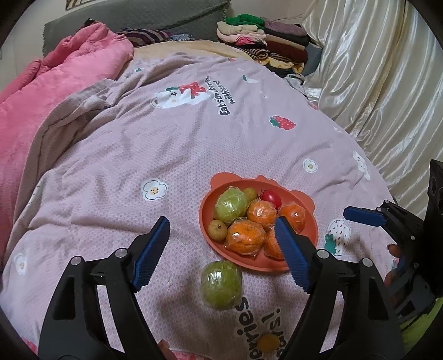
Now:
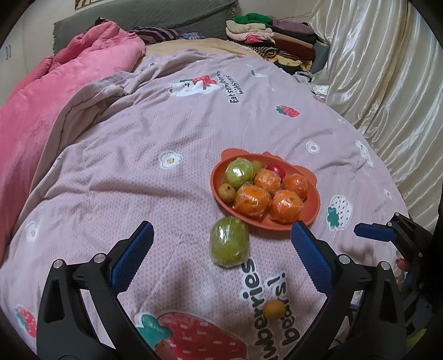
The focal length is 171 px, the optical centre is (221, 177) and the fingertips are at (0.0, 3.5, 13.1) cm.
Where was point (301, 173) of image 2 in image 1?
[298, 200]
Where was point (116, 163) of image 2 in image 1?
[95, 195]
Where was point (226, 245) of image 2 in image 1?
[218, 292]
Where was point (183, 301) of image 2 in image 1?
[178, 341]
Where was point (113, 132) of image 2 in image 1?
[92, 155]
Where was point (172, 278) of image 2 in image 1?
[165, 321]
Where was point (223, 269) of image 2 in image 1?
[216, 309]
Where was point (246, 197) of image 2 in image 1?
[239, 237]
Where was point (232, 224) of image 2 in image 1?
[225, 270]
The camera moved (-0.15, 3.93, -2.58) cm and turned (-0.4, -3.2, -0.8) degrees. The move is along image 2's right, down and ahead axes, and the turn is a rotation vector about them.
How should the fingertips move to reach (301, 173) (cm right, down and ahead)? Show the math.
Match in image 1: (298, 200)
Lens distortion: too large to triangulate
Estimated depth ≈ 25.0 cm
Right of the camera ≈ 12.7 cm
Down from the camera ≈ -0.6 cm
From the fingertips = (right, down, depth) - fingertips = (12.7, -0.6, 25.0) - (0.0, 3.5, 13.1) = (12.7, -4.1, 11.9) cm
Would closing now pinch that exact spot? no
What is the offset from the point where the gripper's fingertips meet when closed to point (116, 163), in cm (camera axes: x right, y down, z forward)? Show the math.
Match in image 1: (95, 195)
Lens distortion: too large to triangulate
Estimated depth ≈ 20.8 cm
Right of the camera ≈ -14.9 cm
Down from the camera ≈ -2.0 cm
From the fingertips = (right, down, depth) - fingertips = (-14.9, -2.0, 20.8) - (0.0, 3.5, 13.1) = (-14.9, -5.5, 7.7) cm
Would closing now pinch that exact spot? no
